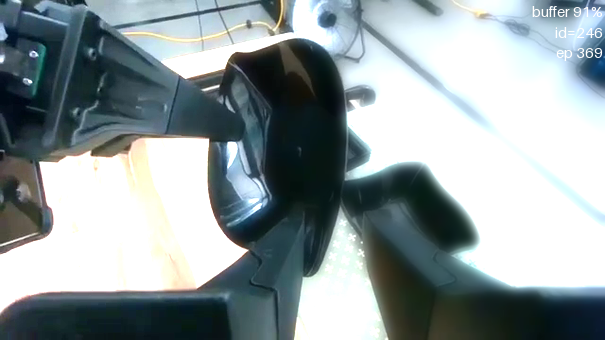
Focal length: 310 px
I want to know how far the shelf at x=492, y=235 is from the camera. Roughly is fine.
I'd estimate 27 centimeters.
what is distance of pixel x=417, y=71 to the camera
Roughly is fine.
221 centimeters, roughly.
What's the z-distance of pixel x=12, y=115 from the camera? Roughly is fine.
Around 12 centimeters.
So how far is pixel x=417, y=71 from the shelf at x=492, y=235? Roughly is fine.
I'd say 218 centimeters.
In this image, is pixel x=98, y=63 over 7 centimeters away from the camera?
yep
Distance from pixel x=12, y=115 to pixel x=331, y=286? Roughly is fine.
Close to 21 centimeters.
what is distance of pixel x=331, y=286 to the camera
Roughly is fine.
Roughly 24 centimeters from the viewpoint.
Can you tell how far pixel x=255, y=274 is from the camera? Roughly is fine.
I'd say 6 centimeters.
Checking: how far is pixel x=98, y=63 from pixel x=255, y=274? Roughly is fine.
Around 12 centimeters, point to point.
